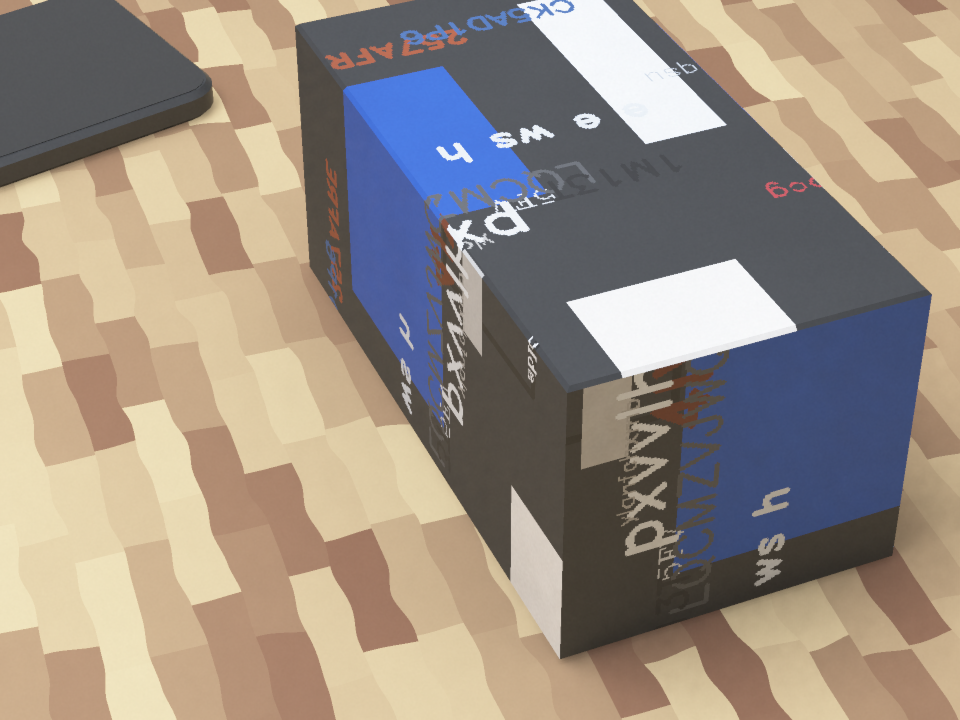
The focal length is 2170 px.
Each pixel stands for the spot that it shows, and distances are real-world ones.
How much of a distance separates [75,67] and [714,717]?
0.27 m

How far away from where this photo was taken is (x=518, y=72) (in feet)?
1.49

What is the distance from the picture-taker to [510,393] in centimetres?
39.7

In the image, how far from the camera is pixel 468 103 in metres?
0.44

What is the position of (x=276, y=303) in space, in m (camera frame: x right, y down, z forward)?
(-0.047, -0.013, 0.500)

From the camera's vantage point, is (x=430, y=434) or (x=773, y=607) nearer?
(x=773, y=607)

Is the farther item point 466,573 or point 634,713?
point 466,573

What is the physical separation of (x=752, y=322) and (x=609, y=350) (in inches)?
1.06

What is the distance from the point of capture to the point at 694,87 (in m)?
0.45

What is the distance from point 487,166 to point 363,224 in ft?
0.15

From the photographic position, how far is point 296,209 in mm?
531

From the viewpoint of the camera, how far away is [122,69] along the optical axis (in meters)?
0.57

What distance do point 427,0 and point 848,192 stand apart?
12.3 centimetres

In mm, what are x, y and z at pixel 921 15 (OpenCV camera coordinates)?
(123, -96, 608)

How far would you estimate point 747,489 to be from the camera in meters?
0.40

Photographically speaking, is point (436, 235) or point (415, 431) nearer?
point (436, 235)

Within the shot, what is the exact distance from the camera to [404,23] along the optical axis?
47.0 centimetres
